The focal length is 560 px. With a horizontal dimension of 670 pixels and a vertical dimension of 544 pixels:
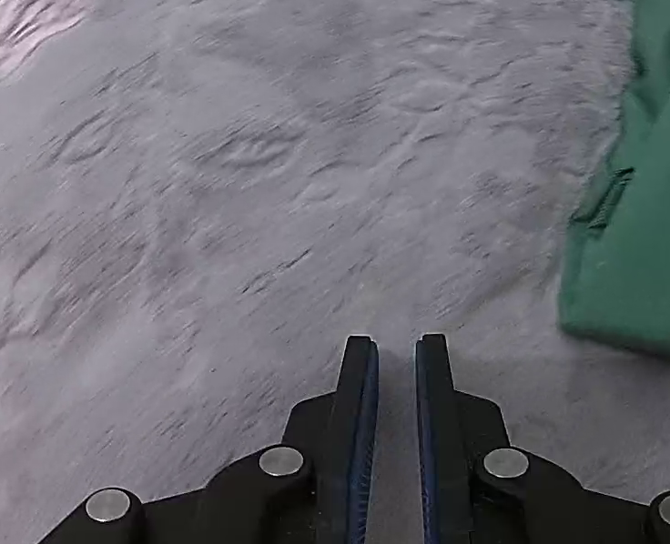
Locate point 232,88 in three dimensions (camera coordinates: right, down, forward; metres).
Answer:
(-0.031, -0.053, 0.157)

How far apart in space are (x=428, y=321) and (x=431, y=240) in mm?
23

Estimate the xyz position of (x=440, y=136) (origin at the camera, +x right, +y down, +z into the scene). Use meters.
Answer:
(0.031, -0.040, 0.161)

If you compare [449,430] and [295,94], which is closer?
[449,430]

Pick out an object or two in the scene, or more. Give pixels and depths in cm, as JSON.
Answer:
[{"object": "lilac plush blanket", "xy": [177, 60], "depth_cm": 15.7}]

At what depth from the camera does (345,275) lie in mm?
154

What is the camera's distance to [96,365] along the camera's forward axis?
0.471 ft

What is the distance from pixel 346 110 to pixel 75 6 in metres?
0.098

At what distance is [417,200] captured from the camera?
0.518 feet

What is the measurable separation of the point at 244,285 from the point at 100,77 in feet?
0.255

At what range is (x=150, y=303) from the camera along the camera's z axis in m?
0.148

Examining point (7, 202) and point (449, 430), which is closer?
point (449, 430)

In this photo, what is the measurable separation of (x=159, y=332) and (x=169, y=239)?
2.6cm

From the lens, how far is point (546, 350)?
0.501 feet

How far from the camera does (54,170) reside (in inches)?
5.87

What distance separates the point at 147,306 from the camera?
14.8cm

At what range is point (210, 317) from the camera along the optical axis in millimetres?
149
